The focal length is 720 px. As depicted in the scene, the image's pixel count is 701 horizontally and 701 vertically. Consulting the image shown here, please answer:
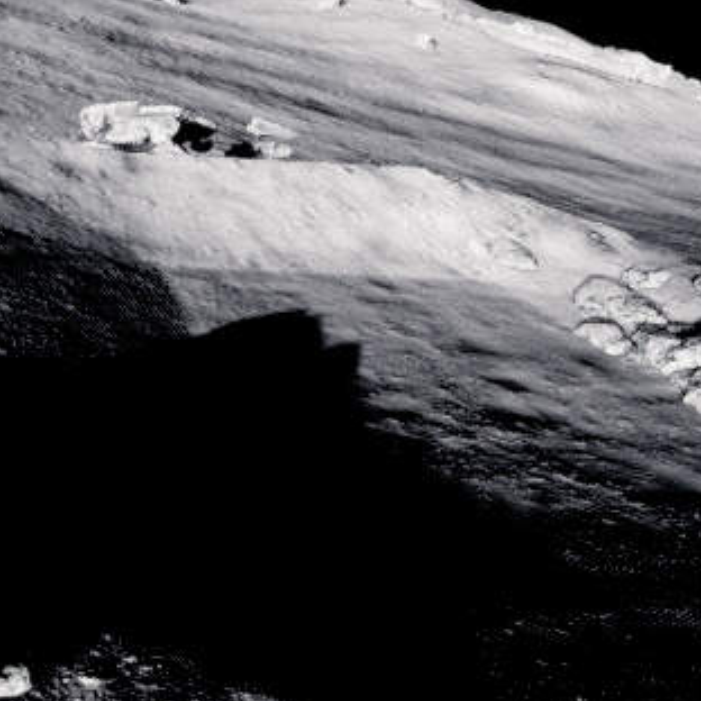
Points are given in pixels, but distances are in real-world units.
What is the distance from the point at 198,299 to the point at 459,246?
20.0 feet

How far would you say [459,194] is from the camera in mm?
15881

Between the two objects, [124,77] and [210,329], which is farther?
[124,77]

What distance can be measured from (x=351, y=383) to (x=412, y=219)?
7253mm

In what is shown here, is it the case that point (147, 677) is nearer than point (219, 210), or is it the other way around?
point (147, 677)

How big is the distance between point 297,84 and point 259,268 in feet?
235

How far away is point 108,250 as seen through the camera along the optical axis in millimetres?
11537

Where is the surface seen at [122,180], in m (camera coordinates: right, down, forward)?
(-3.90, -2.93, 13.54)

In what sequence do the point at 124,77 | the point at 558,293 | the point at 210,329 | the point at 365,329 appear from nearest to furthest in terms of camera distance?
the point at 210,329 → the point at 365,329 → the point at 558,293 → the point at 124,77

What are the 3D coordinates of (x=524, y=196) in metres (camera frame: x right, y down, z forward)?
(12.35, -10.68, 50.08)

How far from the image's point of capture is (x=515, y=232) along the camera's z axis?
1499cm

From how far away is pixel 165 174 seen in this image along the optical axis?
1416cm

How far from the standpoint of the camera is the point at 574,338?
11.3 metres

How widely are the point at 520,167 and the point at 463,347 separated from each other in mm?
55749

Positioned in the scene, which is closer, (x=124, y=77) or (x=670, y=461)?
(x=670, y=461)

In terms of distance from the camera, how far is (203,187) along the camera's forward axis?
46.3 feet

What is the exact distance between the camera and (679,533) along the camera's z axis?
5.81 metres

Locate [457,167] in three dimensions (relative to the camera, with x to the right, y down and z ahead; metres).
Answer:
(8.34, -13.74, 55.07)

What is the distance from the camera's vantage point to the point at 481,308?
12.1 metres

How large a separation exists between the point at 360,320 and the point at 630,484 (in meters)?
5.01

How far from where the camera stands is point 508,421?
8018 millimetres

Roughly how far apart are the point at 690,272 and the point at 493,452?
28.1 feet

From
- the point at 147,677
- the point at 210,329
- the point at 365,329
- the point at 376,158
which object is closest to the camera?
the point at 147,677
